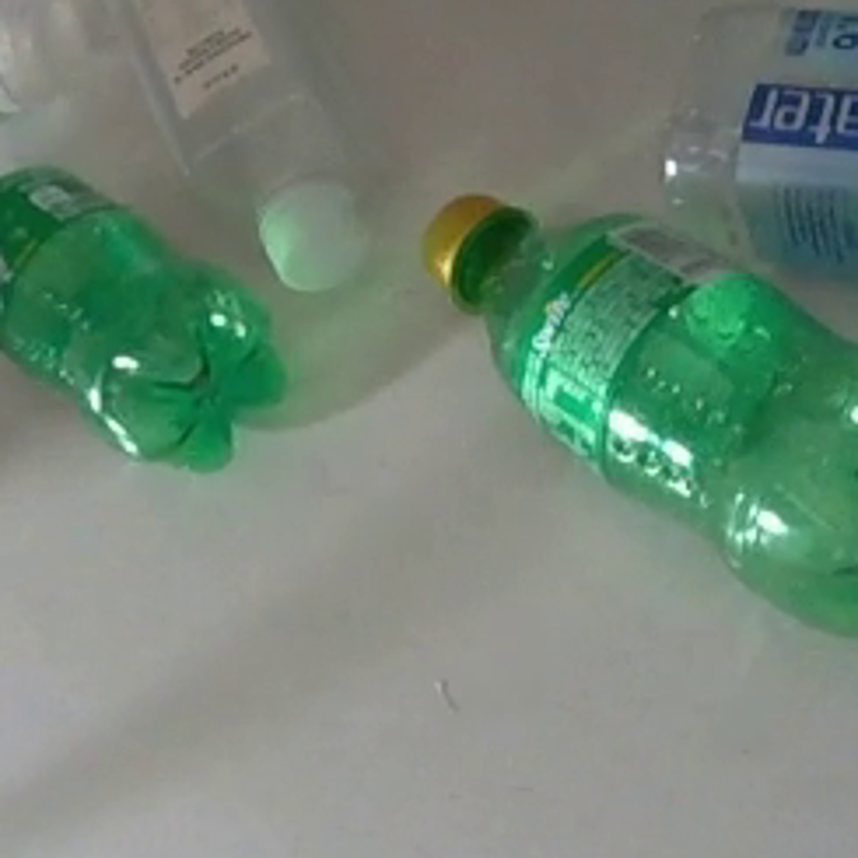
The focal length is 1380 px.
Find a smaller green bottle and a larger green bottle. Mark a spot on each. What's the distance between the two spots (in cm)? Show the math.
Smaller green bottle: pixel (152, 341), depth: about 39.2 cm
Larger green bottle: pixel (814, 453), depth: about 29.1 cm
Gap across the image: about 15.0 cm
Depth gap = 39.2 - 29.1 = 10.1 cm
Total distance = sqrt(gap across the image^2 + depth gap^2) = sqrt(15.0^2 + 10.1^2) = 18.1 cm
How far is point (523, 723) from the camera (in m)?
0.351
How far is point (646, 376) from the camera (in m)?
0.314
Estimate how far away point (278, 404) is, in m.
0.425
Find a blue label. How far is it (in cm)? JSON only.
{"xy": [838, 120], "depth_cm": 32.0}
